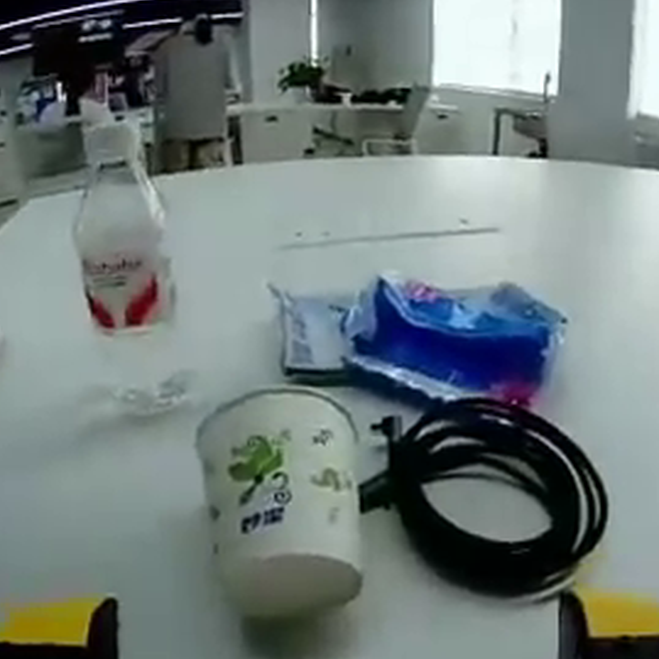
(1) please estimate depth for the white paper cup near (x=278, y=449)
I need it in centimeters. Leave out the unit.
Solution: 19.7
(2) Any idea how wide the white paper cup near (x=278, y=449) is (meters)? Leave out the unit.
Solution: 0.056
